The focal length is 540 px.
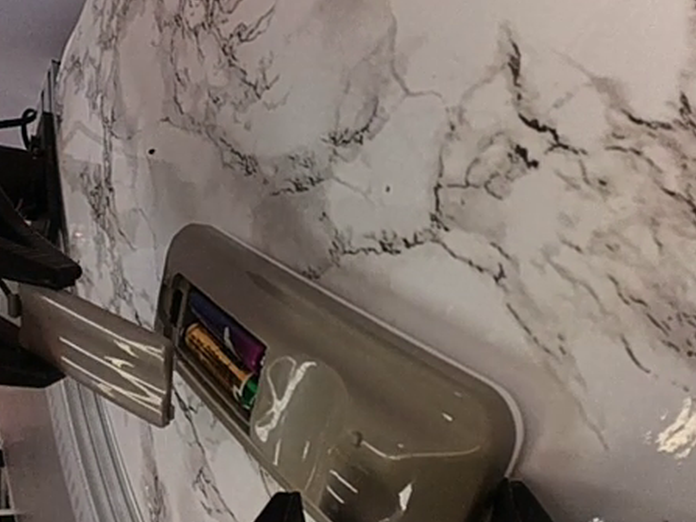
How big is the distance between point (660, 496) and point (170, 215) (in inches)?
8.01

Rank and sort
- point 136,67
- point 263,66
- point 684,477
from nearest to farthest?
1. point 684,477
2. point 263,66
3. point 136,67

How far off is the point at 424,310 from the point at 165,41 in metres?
0.221

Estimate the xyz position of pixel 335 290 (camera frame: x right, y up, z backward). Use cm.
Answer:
(-0.3, -0.8, -13.8)

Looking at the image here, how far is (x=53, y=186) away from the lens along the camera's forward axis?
16.25 inches

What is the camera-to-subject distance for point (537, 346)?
0.314 ft

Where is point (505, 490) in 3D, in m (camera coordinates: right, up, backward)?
(0.028, -0.042, -0.088)

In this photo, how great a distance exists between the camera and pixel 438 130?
11.8 cm

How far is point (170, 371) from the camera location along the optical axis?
0.117 meters

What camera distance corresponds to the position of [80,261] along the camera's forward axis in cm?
32.9

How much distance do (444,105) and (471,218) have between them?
28 mm

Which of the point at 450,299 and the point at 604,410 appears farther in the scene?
the point at 450,299

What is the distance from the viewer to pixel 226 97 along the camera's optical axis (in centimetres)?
19.5

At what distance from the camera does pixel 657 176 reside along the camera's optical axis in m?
0.081

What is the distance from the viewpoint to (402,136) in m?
0.126

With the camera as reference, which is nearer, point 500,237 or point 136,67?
point 500,237

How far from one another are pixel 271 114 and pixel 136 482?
0.187 metres

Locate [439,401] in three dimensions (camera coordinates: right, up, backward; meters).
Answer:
(0.016, -0.025, -0.091)

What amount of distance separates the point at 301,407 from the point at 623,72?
0.092m

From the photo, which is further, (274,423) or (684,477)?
(274,423)

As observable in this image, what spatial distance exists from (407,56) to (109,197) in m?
0.227

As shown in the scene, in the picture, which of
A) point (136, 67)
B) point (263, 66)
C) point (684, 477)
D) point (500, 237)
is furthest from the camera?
point (136, 67)

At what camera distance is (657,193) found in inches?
3.17
